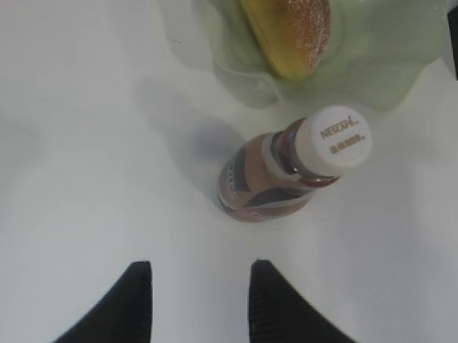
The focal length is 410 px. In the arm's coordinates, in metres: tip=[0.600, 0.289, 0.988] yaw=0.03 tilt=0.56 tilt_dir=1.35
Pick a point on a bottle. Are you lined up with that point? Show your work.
Bottle: at (273, 176)
Where the gripper would land: (155, 266)
Gap right in the image ≈ 0.059 m
Gap up in the image ≈ 0.055 m
Image right, in the arm's axes = (cos(yaw), sin(yaw)) = (cos(0.03), sin(0.03)) = (1.000, 0.030)
Image up, in the arm's axes = (-sin(yaw), cos(yaw)) = (-0.030, 1.000)
Move = gap right × image right + gap up × image up = 0.059 × (1.000, 0.030) + 0.055 × (-0.030, 1.000) = (0.057, 0.057) m
New position = tip + move = (0.600, 0.289) + (0.057, 0.057) = (0.657, 0.346) m
Length of the move = √(0.057² + 0.057²) = 0.081 m
Lined up (within 0.02 m)? 0.081 ≥ 0.02, so no
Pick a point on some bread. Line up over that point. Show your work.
Bread: at (291, 27)
Where the gripper would land: (155, 266)
Gap right in the image ≈ 0.096 m
Gap up in the image ≈ 0.184 m
Image right, in the arm's axes = (cos(yaw), sin(yaw)) = (cos(0.03), sin(0.03)) = (1.000, 0.030)
Image up, in the arm's axes = (-sin(yaw), cos(yaw)) = (-0.030, 1.000)
Move = gap right × image right + gap up × image up = 0.096 × (1.000, 0.030) + 0.184 × (-0.030, 1.000) = (0.090, 0.187) m
New position = tip + move = (0.600, 0.289) + (0.090, 0.187) = (0.690, 0.476) m
Length of the move = √(0.090² + 0.187²) = 0.208 m
Already lined up (within 0.02 m)? 0.208 ≥ 0.02, so no
